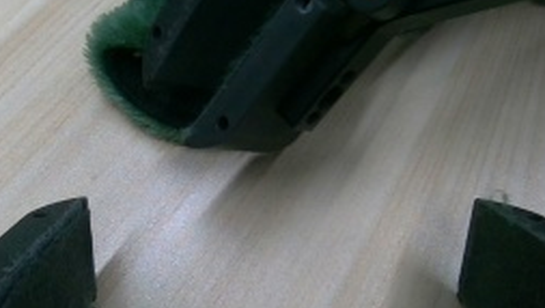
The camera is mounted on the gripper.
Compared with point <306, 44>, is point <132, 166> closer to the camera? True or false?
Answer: False
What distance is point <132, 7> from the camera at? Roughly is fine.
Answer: Roughly 12 centimetres
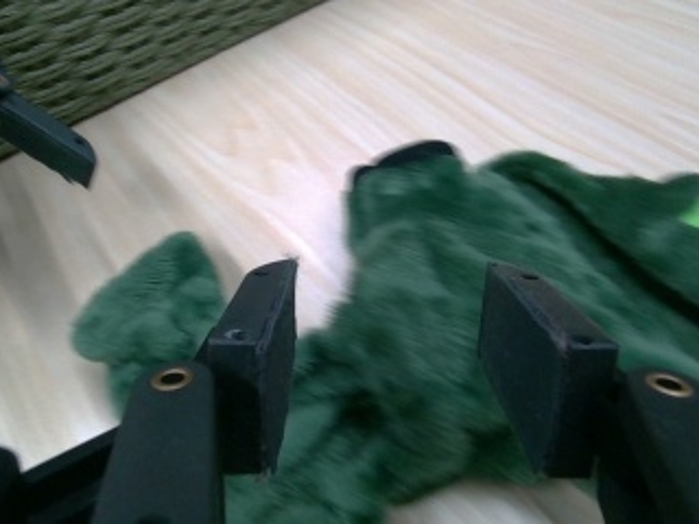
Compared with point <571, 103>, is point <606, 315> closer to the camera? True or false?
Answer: True
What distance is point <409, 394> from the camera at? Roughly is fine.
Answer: Roughly 15 centimetres
